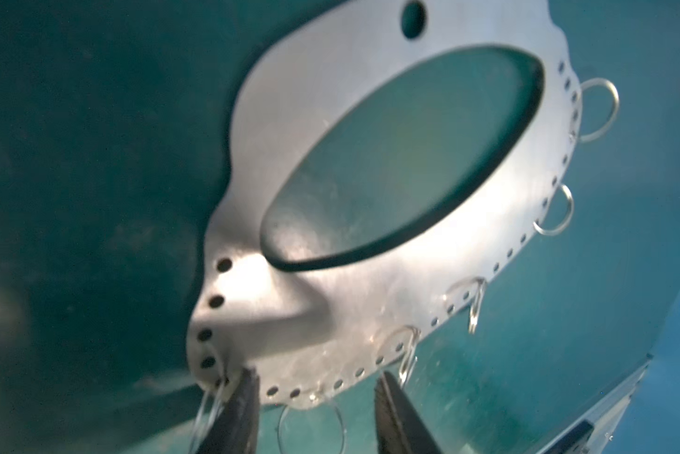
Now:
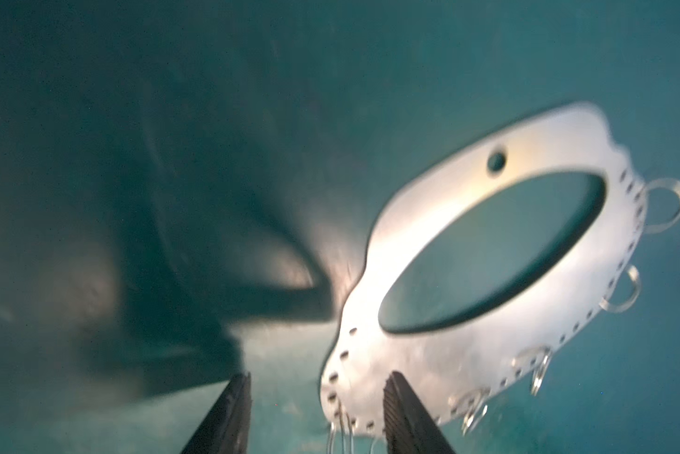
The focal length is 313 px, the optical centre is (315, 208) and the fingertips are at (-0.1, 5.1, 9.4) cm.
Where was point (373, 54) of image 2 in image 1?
out of view
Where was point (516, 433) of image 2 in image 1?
[457, 377]
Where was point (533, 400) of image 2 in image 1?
[471, 340]
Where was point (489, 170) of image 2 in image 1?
[404, 29]
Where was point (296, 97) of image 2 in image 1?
out of view
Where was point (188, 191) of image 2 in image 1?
out of view
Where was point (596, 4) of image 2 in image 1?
out of view
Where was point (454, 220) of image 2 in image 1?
[364, 100]
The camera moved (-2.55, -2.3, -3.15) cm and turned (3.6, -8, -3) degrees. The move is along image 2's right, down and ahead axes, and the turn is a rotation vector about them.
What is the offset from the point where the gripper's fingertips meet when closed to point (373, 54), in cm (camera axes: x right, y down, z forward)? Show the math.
Same point in image 1: out of view, so can't triangulate
Depth by eye ~ 8.4 cm
Right of the camera ~ 1.6 cm
Down from the camera ~ -3.8 cm
Offset = (right, down, depth) - fingertips = (1.6, -3.8, 8.4) - (-0.1, 5.1, 9.4) = (1.7, -8.9, -1.0) cm
Would the fingertips close on that exact spot? no
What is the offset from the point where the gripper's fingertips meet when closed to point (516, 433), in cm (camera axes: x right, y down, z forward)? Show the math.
Same point in image 1: (457, 377)
Lens distortion: small
Without the rotation = (457, 377) rotated by (-3.6, 8, 3) degrees = (510, 427)
Disparity in x = 510 - 516 = -6 px, too small to triangulate
Depth by eye ~ 18.4 cm
Right of the camera ~ 11.9 cm
Down from the camera ~ 12.2 cm
Offset = (right, down, depth) - fingertips = (11.9, 12.2, 18.4) - (-0.1, 5.1, 9.4) = (12.0, 7.1, 9.0) cm
Would the fingertips close on that exact spot? no
